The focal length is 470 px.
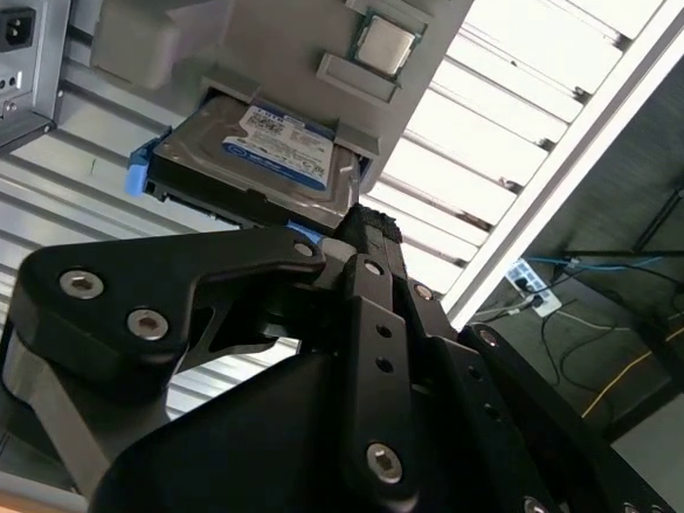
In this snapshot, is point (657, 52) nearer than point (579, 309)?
Yes

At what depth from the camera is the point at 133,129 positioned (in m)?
0.360

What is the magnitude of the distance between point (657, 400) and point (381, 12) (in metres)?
1.811

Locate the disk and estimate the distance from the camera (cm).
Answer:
(260, 158), 24.6 cm

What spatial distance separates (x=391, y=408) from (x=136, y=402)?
0.130 ft

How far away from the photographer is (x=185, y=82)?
336 mm

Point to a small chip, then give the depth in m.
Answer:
(384, 43), 0.306 m

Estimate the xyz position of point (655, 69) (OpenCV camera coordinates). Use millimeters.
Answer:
(219, -131, 324)

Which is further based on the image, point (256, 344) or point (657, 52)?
point (657, 52)

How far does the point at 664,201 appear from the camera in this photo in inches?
49.42

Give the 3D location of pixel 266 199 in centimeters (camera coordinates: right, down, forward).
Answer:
(-3.5, -2.7, 21.6)

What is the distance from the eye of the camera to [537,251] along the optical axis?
4.451ft

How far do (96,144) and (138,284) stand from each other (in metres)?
0.345

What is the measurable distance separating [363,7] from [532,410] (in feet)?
0.909

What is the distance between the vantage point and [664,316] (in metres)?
1.425

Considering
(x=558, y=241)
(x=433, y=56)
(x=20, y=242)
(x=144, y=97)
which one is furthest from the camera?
(x=558, y=241)

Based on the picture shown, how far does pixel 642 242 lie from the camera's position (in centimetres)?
128.1

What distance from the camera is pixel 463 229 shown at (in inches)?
15.66

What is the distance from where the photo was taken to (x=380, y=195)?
15.09 inches
